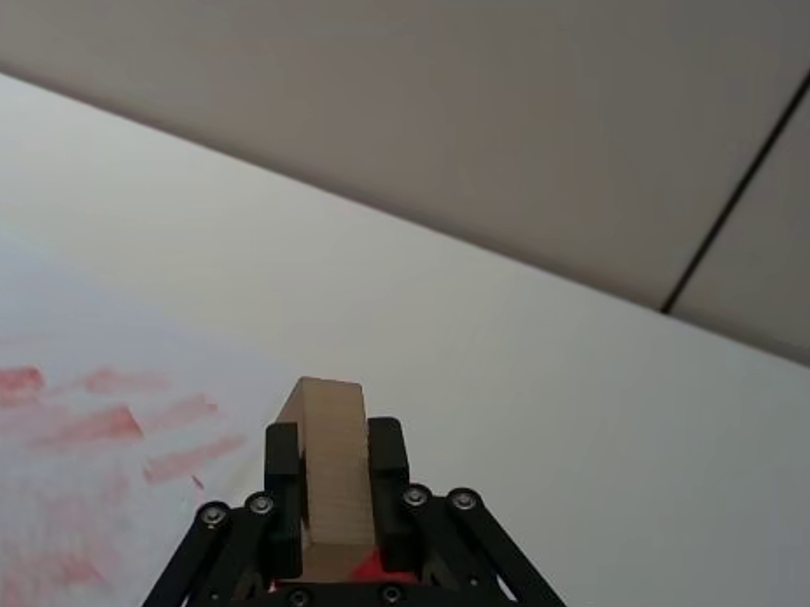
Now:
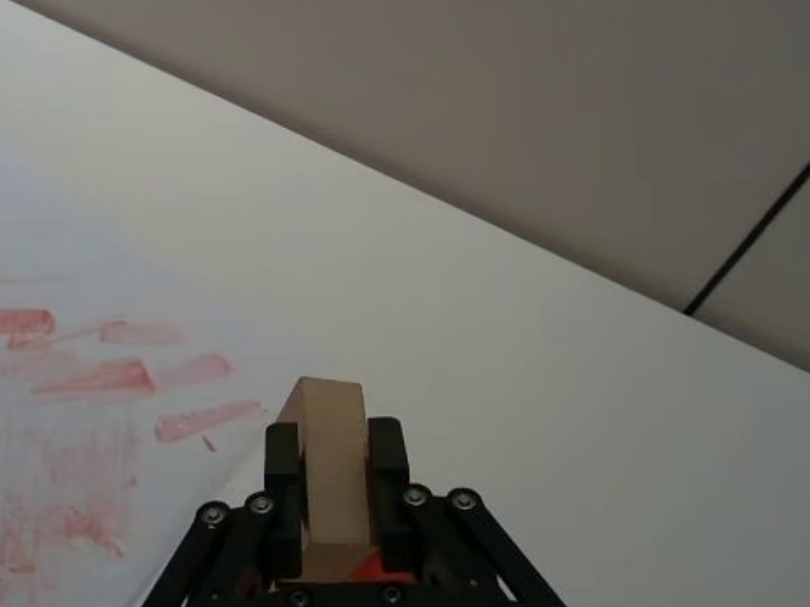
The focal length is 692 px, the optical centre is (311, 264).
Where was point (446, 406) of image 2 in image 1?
[430, 424]
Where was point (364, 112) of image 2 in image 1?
[331, 148]
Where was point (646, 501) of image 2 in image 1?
[633, 498]
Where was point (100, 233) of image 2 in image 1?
[83, 288]
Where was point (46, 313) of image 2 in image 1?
[34, 370]
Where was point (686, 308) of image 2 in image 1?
[662, 307]
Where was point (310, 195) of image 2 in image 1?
[285, 232]
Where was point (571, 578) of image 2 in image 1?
[563, 580]
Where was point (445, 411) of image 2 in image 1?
[428, 429]
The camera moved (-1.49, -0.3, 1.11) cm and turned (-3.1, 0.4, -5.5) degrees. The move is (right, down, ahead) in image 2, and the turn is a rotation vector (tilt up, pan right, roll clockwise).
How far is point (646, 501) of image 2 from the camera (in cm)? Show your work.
In image 1: (633, 498)
Lens distortion: small
With the camera's turn undone = (633, 498) rotated by (3.1, -0.4, 5.5) degrees = (600, 485)
Parallax in x = 600 - 646 = -46 px
Pixels from centre = 600 - 311 = 289 px
Depth = (focal length * move right - pixels from centre * move ahead) / parallax = (692 * (-1.49) - 289 * 1.11) / (-46) = (-1031.08 - 320.79) / (-46) = -1351.87 / (-46) = 29.4 cm
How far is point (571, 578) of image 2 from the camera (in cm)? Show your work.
In image 1: (563, 580)
Lens distortion: small
With the camera's turn undone = (563, 580) rotated by (3.1, -0.4, 5.5) degrees = (523, 557)
Parallax in x = 523 - 571 = -48 px
Pixels from centre = 523 - 311 = 212 px
Depth = (focal length * move right - pixels from centre * move ahead) / parallax = (692 * (-1.49) - 212 * 1.11) / (-48) = (-1031.08 - 235.32) / (-48) = -1266.4 / (-48) = 26.4 cm
